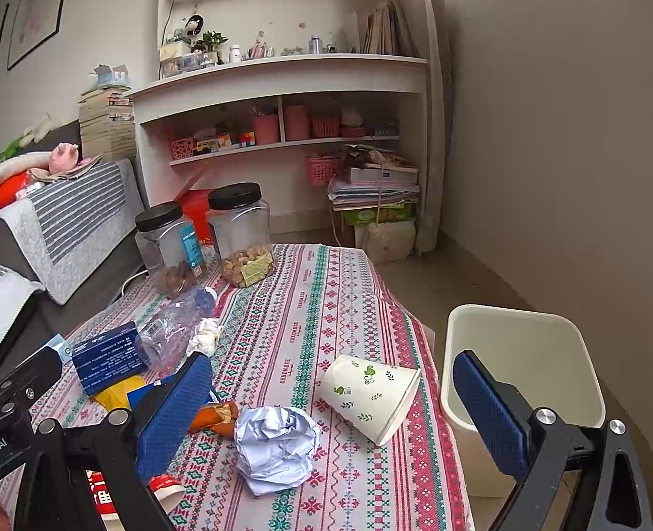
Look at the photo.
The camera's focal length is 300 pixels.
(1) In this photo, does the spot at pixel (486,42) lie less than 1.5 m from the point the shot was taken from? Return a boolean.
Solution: True
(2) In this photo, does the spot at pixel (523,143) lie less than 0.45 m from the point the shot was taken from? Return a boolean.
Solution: False
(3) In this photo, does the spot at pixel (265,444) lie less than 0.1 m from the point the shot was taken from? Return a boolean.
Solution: False
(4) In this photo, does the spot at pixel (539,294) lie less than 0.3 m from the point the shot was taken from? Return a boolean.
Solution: False
